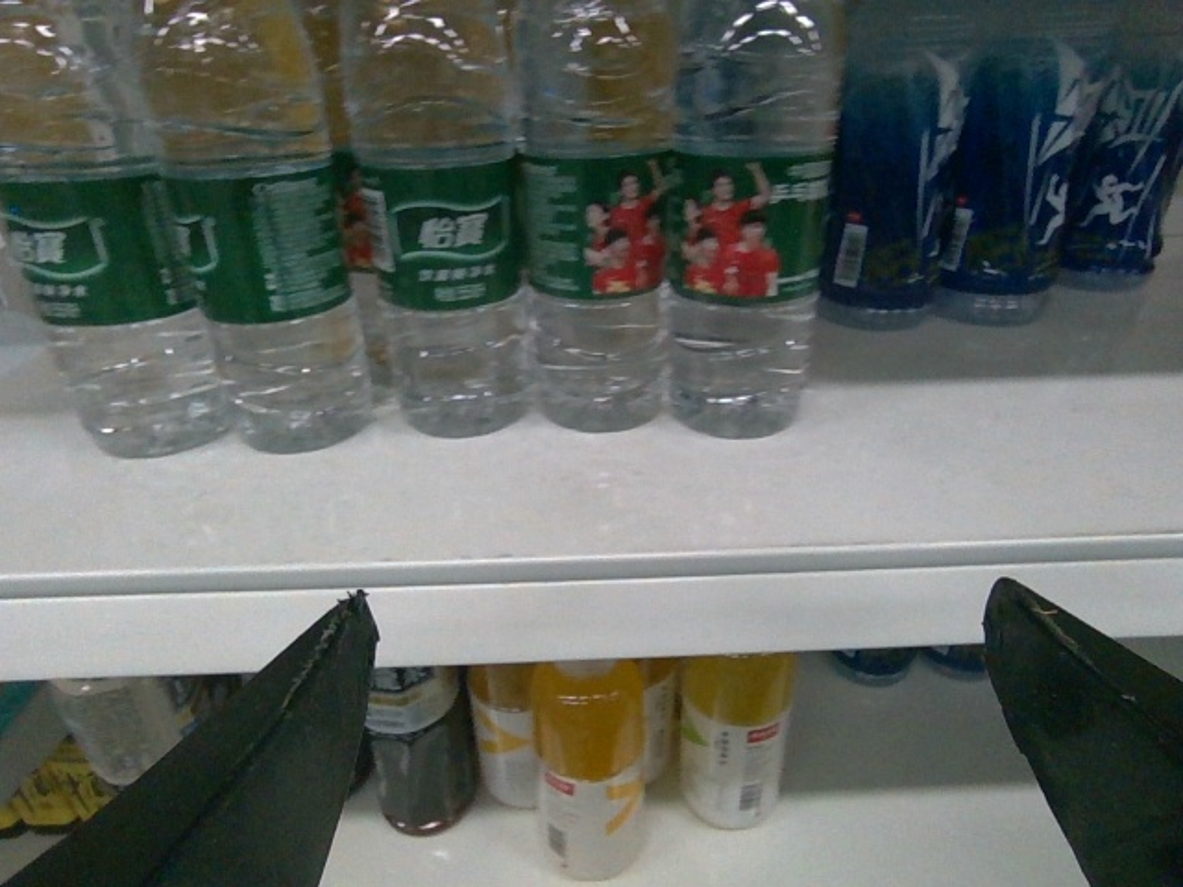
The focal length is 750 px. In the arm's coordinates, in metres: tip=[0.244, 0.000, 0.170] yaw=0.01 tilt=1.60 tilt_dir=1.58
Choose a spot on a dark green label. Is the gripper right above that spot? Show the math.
Dark green label: at (261, 239)
Where the gripper would land: below the image
Error right in the image ≈ -0.133 m
Error up in the image ≈ 0.201 m
Image right, in the arm's axes = (cos(yaw), sin(yaw)) = (cos(0.01), sin(0.01)) = (1.000, 0.010)
Image up, in the arm's axes = (-sin(yaw), cos(yaw)) = (-0.010, 1.000)
Move = error right × image right + error up × image up = -0.133 × (1.000, 0.010) + 0.201 × (-0.010, 1.000) = (-0.135, 0.200) m
Target = tip + move = (0.244, 0.000) + (-0.135, 0.200) = (0.109, 0.200) m
Length of the move = √((-0.135)² + 0.200²) = 0.241 m
Lined up (within 0.02 m)? 0.241 ≥ 0.02, so no
